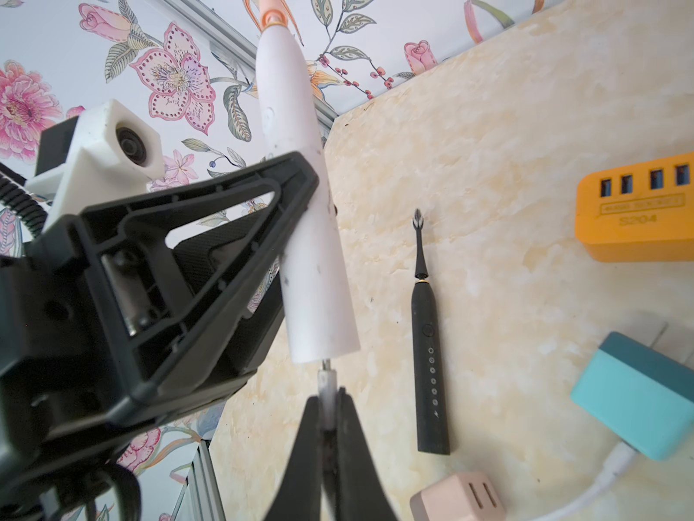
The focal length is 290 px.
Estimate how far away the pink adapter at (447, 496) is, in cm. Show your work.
Real size ~ 5.5 cm
Endpoints: (413, 496), (498, 496)
Apparent size = 498 - 413 = 85 px
Distance = focal length * real size / apparent size = 290 * 5.5 / 85 = 18.8 cm
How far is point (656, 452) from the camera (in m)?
0.136
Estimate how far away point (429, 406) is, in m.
0.234
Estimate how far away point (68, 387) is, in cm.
7.4
